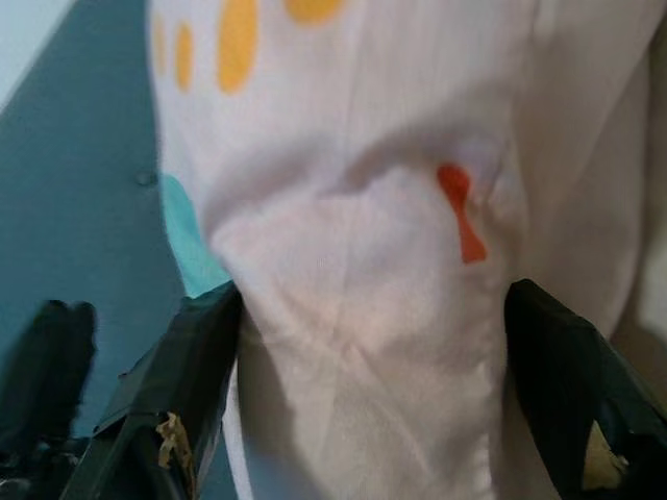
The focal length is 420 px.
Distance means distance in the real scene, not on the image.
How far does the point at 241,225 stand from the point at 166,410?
41 millimetres

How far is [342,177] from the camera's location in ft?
0.245

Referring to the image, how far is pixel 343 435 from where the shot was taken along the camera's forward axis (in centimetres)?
7.9

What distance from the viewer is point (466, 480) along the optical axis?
0.078m

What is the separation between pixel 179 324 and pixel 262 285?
1.8cm

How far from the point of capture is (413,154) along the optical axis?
0.070 metres

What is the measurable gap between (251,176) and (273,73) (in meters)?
0.021

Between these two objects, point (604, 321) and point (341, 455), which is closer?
point (341, 455)

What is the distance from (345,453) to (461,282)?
0.039 metres

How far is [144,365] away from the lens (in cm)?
7.5

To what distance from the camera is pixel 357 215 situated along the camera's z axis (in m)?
0.075

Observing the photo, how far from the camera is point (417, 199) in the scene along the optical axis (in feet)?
0.232

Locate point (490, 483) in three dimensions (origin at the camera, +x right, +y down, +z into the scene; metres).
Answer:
(0.029, 0.044, 0.078)

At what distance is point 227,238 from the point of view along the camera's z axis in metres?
0.096

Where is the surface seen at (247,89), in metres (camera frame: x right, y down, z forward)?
(-0.017, -0.030, 0.083)

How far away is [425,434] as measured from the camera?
0.075 metres

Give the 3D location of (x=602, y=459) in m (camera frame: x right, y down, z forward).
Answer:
(0.042, 0.034, 0.066)

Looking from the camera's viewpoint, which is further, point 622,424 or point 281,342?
point 281,342

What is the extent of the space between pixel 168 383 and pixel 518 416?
2.65 inches

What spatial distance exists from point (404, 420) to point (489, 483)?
0.83 inches
